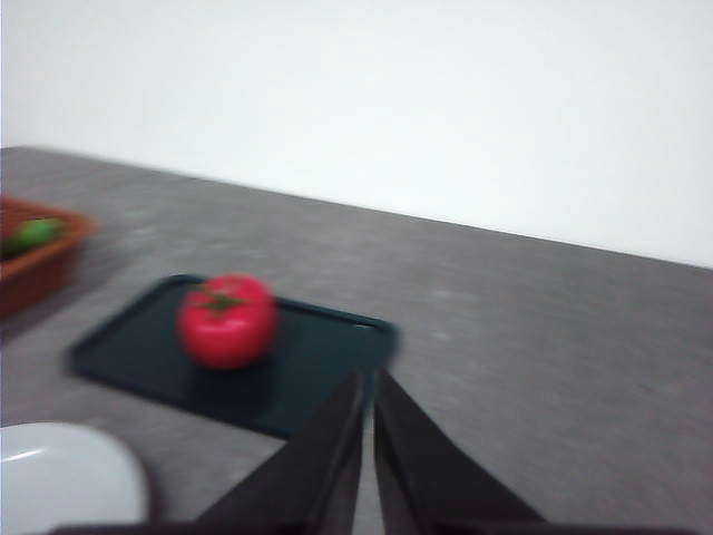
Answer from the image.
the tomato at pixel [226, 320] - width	8.0 cm
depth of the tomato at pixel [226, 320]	40.7 cm
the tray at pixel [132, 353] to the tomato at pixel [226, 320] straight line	10.8 cm
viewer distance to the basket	48.2 cm
